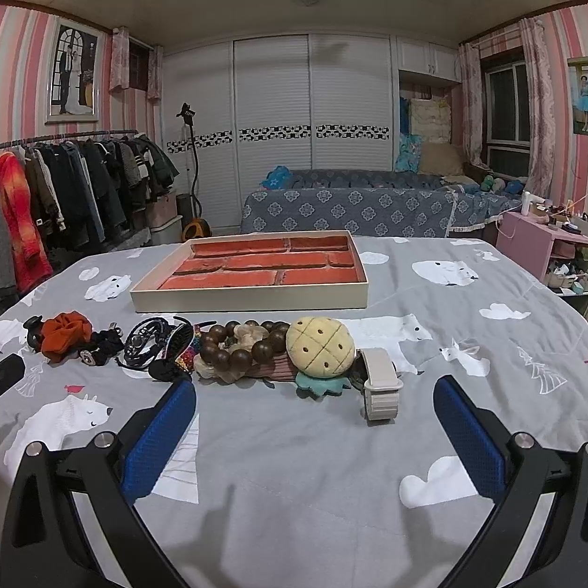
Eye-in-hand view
* **the plush pineapple real width:** 5.9 cm.
